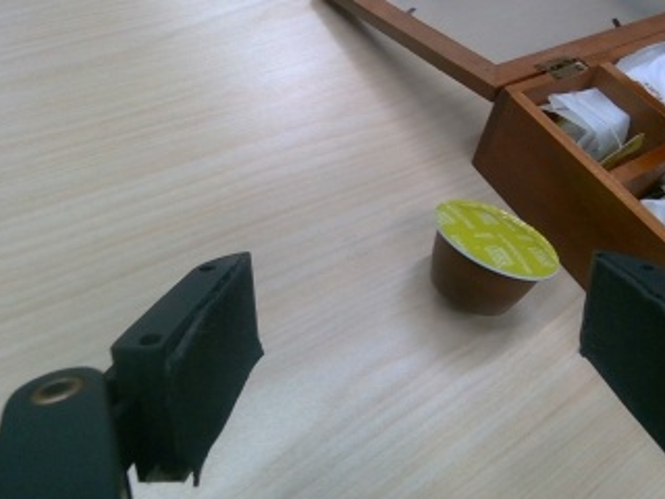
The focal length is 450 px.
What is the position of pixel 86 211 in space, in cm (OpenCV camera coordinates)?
(-11.1, -1.7, 21.5)

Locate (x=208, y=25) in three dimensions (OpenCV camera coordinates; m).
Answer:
(-0.079, -0.145, 0.300)

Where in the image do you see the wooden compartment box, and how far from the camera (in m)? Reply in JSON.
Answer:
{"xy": [547, 188], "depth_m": 0.198}

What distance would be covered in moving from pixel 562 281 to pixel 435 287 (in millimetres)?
63

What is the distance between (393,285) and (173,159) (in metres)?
0.128

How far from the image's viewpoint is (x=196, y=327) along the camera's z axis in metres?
0.074

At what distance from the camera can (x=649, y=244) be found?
0.526 feet

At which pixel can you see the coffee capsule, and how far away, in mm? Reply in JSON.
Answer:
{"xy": [493, 256], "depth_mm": 169}

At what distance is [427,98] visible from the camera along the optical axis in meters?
0.271

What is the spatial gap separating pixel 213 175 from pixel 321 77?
9.7cm

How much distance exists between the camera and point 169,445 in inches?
2.69

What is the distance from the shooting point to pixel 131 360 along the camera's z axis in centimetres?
6.7

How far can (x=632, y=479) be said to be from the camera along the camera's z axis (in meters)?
0.158

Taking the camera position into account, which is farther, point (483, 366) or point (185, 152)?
point (185, 152)

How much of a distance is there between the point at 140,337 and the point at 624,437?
0.184m

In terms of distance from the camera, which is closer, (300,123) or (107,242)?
(107,242)

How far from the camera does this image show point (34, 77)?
26.2 centimetres

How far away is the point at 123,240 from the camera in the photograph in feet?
0.682

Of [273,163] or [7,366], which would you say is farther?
[273,163]
